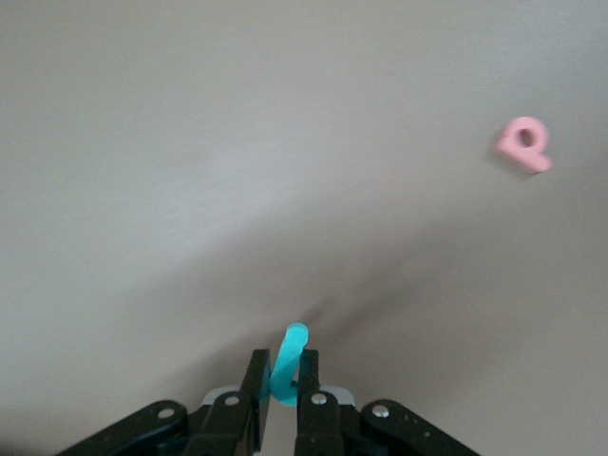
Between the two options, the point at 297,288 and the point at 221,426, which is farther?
the point at 297,288

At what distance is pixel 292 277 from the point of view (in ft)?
0.680

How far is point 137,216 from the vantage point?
19.9 centimetres

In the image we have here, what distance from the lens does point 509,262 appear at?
219mm

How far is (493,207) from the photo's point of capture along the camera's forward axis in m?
0.218

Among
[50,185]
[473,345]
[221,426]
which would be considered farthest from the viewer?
[473,345]

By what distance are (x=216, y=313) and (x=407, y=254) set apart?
11.3 cm

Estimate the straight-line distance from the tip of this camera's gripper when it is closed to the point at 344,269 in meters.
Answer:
0.069

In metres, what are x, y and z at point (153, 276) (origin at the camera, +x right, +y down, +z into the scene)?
(-0.084, 0.024, 0.200)

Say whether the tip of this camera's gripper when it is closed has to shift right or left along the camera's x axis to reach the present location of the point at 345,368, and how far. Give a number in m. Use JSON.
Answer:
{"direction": "right", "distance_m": 0.032}

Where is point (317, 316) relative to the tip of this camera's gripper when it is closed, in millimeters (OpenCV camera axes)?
(16, -14, 44)

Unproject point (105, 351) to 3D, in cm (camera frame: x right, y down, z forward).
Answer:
(-10.9, 6.5, 19.8)

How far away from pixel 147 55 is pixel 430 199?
177 mm

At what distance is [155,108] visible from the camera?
0.653 feet

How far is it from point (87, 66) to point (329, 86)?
0.429 ft

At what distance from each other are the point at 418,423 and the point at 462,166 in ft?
0.517

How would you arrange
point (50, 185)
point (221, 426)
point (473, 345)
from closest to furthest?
point (221, 426), point (50, 185), point (473, 345)

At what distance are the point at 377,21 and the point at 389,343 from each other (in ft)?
0.609

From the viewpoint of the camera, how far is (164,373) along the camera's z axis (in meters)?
0.201

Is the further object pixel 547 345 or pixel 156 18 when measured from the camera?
pixel 547 345

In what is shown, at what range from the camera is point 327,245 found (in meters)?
0.209

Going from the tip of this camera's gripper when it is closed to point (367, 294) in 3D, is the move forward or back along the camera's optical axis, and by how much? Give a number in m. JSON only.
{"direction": "forward", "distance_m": 0.047}

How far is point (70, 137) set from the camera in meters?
0.195

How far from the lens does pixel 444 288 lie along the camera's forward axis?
216 mm

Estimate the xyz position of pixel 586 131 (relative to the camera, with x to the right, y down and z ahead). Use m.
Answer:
(0.171, -0.062, 0.224)

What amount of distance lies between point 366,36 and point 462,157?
3.51 inches
